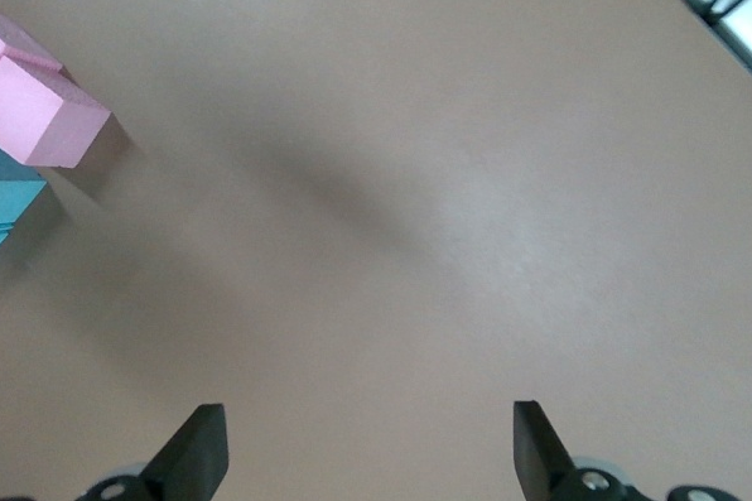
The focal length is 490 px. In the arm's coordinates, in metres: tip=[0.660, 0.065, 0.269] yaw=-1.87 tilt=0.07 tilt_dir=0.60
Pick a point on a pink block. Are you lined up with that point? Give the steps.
Pink block: pixel (48, 116)
Going straight down, the gripper lands at: (404, 276)
Gap right in the picture ≈ -0.270 m
Gap up in the picture ≈ 0.135 m
Picture right, in the arm's axes = (cos(yaw), sin(yaw)) = (cos(-1.87), sin(-1.87)) = (-0.295, -0.956)
Picture up, in the arm's axes = (-sin(yaw), cos(yaw)) = (0.956, -0.295)
Move = gap right × picture right + gap up × picture up = -0.270 × (-0.295, -0.956) + 0.135 × (0.956, -0.295) = (0.209, 0.218) m
New position = tip + move = (0.660, 0.065) + (0.209, 0.218) = (0.869, 0.283) m
Length of the move = √(0.209² + 0.218²) = 0.302 m
Lined up (within 0.02 m)? 0.302 ≥ 0.02, so no
